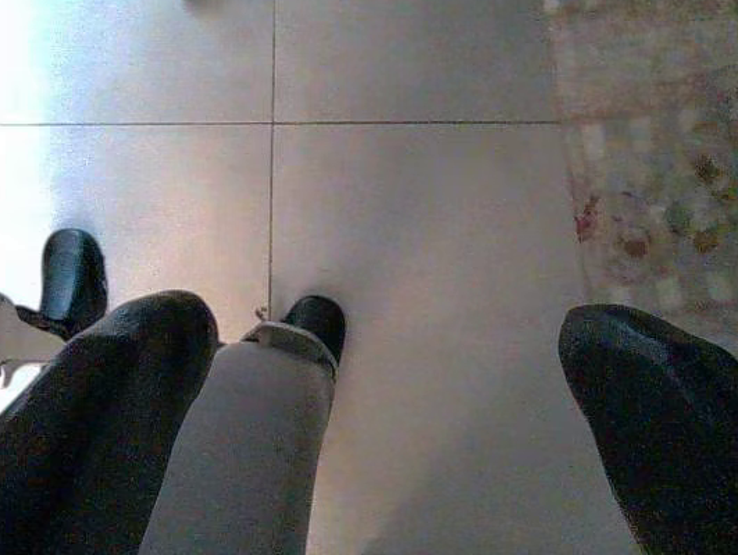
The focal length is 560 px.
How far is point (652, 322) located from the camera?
8.6 cm

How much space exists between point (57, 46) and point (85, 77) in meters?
0.051

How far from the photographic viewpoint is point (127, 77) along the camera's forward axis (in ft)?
2.048

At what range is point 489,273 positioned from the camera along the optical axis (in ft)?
2.071

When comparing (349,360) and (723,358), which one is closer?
(723,358)

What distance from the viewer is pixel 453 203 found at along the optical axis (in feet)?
2.062

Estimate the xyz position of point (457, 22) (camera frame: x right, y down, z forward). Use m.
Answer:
(0.100, -0.288, 0.627)

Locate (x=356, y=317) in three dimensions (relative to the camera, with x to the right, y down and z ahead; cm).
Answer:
(-1.5, 4.5, 62.6)

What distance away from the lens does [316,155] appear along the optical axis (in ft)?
2.045

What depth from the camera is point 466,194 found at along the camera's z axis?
2.065ft

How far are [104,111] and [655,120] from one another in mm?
628

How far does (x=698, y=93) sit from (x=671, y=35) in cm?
7.2

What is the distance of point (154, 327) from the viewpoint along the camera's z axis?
0.082m

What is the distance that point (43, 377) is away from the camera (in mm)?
67

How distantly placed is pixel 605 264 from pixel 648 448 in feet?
1.973

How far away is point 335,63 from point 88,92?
0.291 metres

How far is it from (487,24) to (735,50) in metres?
0.278

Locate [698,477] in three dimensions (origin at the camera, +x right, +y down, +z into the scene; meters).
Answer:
(0.040, 0.025, 0.071)

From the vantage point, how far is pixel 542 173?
25.01 inches

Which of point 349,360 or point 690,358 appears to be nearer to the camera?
point 690,358
